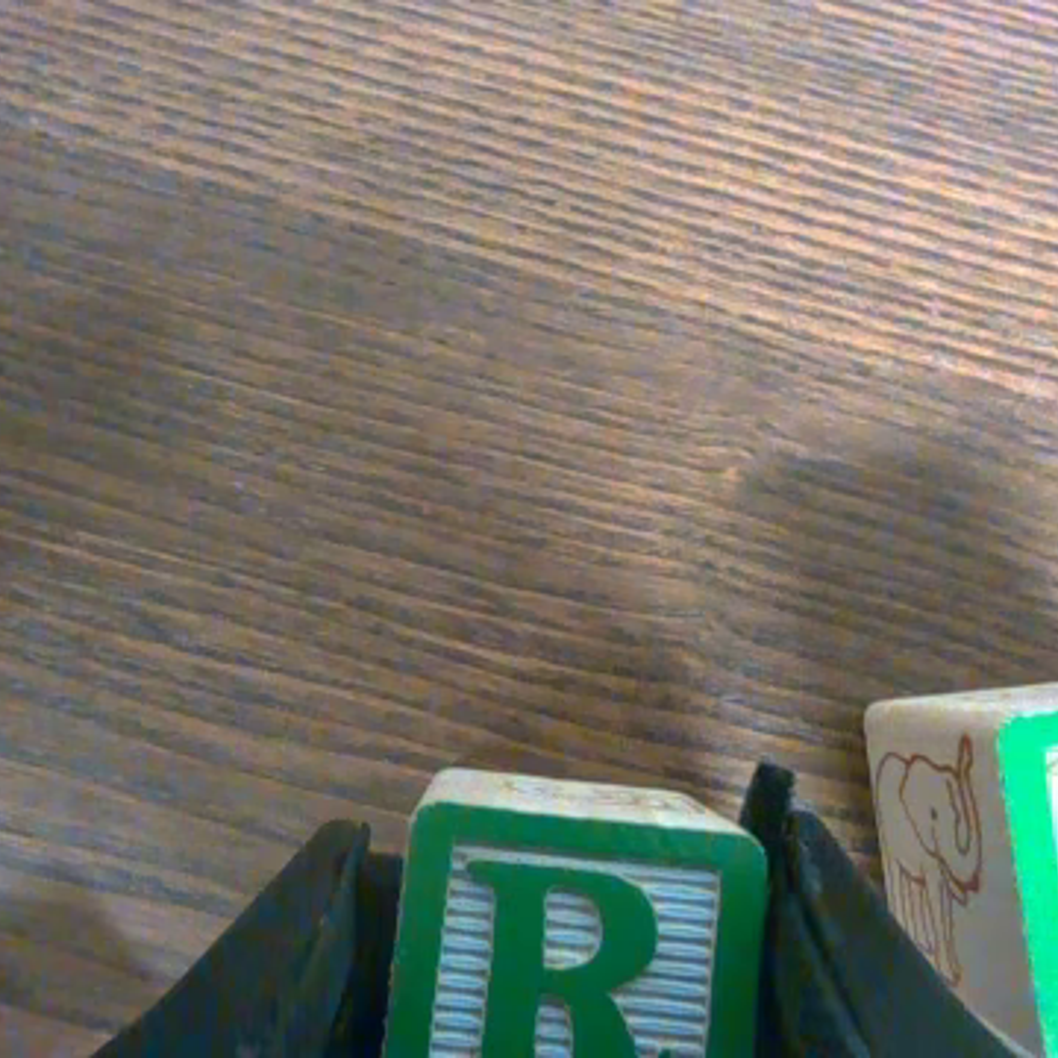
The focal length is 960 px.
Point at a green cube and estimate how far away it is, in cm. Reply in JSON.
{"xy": [586, 886], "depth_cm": 7.2}
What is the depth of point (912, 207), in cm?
13.1
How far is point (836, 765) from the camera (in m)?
0.117
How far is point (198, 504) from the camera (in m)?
0.121
